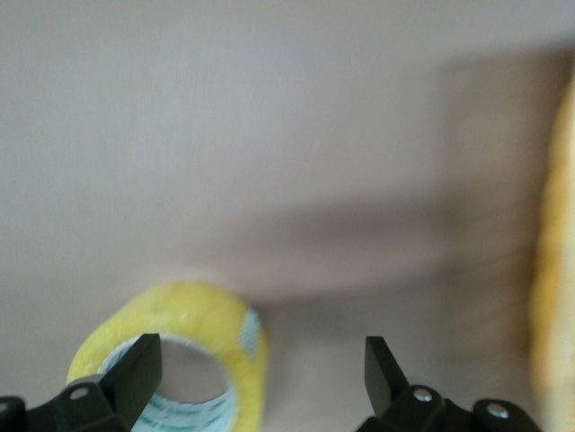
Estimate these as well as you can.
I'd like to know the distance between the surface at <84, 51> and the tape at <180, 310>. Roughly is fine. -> 7 inches
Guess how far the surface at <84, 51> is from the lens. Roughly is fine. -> 9 inches
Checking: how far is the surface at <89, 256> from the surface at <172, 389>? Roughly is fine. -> 4 inches
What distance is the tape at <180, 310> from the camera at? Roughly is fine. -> 8 inches
